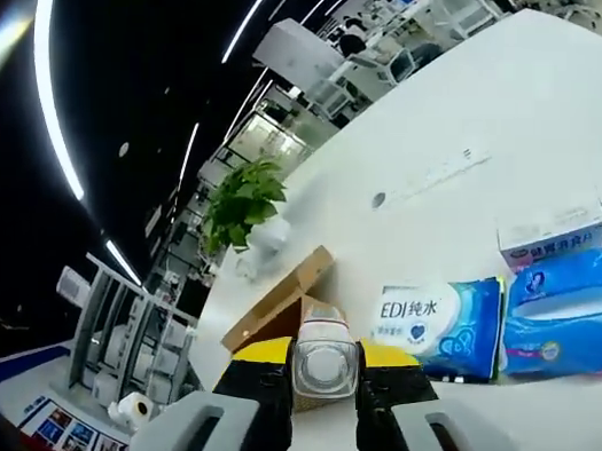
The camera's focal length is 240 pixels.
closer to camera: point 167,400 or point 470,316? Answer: Point 470,316
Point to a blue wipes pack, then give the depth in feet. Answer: 443,329, 0.6ft
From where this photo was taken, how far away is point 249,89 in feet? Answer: Approximately 17.1ft
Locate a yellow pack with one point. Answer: I can't see the yellow pack here.
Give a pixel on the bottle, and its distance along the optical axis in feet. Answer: 323,362, 0.3ft
